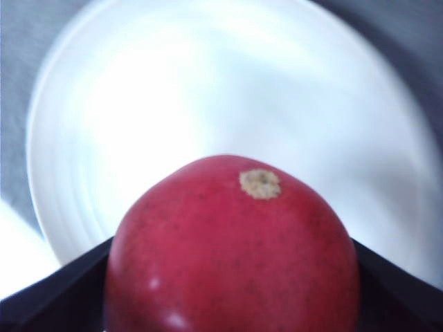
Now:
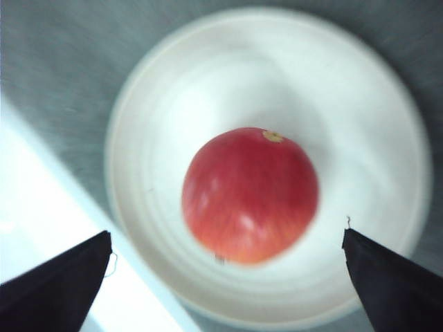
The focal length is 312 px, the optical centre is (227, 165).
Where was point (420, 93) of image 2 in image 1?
[408, 56]
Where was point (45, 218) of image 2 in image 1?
out of view
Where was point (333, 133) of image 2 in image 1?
[304, 122]
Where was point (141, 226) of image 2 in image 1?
hidden
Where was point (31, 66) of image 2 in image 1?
out of view
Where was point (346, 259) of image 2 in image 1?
on the gripper
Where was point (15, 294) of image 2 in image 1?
on the gripper
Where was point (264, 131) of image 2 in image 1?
moved
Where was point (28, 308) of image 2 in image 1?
on the gripper
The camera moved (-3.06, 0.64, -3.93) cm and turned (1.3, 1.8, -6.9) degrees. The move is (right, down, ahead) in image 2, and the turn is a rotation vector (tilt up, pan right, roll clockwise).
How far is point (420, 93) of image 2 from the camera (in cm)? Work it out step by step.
Match in image 1: (408, 56)
Lens distortion: small
Without the rotation = (408, 56) rotated by (-1.3, -1.8, 6.9) degrees = (405, 87)
Shift in x = 405 − 420 = -15 px
Pixels from centre = 405 − 227 = 178 px
Depth = (focal length × move right − pixels from centre × move ahead) / shift = (312 × (-3.06) − 178 × (-3.93)) / (-15) = (-954.72 − (-699.54)) / (-15) = -255.18 / (-15) = 17.0 cm
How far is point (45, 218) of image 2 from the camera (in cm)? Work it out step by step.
Match in image 1: out of view, so can't triangulate
Estimated depth ≈ 27.3 cm
